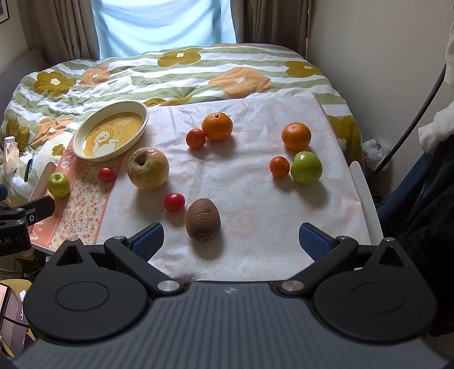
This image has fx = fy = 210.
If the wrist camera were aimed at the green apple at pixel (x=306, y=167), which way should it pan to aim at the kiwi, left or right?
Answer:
Left.
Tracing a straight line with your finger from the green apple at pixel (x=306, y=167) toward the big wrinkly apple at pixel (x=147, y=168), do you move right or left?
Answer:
Left.
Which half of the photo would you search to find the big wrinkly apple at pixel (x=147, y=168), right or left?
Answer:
Left.
